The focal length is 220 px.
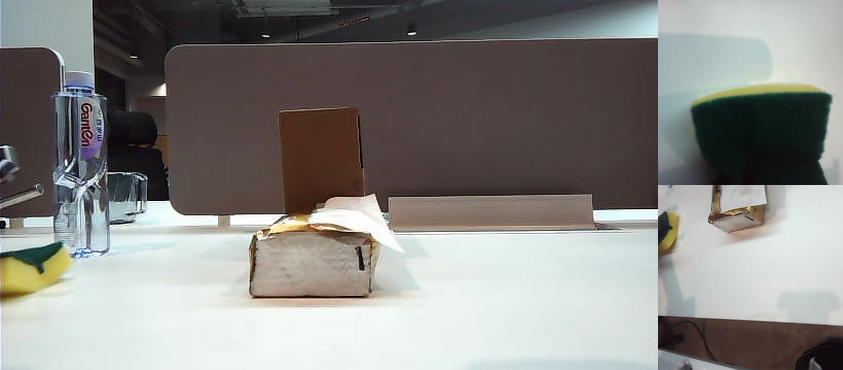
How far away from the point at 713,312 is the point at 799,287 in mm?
208

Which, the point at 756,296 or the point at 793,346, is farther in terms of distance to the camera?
the point at 793,346

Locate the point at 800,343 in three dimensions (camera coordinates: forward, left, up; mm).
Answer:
(1096, -251, -332)

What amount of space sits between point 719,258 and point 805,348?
78.2 cm

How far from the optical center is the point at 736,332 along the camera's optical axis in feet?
4.582

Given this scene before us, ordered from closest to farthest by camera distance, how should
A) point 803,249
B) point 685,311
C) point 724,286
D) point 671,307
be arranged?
point 803,249
point 724,286
point 685,311
point 671,307

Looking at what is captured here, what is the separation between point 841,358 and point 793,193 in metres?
0.793

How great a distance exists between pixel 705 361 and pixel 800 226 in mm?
329

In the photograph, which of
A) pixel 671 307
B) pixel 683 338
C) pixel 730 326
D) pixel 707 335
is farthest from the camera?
pixel 683 338

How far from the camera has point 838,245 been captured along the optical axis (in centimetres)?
30.8

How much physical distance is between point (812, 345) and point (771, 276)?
2.603 ft

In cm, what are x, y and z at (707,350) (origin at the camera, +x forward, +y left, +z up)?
(154.5, 28.7, -49.5)

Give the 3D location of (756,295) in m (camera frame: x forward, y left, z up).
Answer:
(0.397, -0.011, -0.032)

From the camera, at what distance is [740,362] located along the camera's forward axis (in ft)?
4.386

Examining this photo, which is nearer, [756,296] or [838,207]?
[838,207]

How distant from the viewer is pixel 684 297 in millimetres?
548

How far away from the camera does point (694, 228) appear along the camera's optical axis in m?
0.569

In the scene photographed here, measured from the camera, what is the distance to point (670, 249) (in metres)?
0.631

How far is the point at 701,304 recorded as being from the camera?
50.0cm

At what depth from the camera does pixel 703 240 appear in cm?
53.4

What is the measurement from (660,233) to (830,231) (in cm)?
46.8

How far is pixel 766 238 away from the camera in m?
0.404

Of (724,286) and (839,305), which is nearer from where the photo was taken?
(839,305)
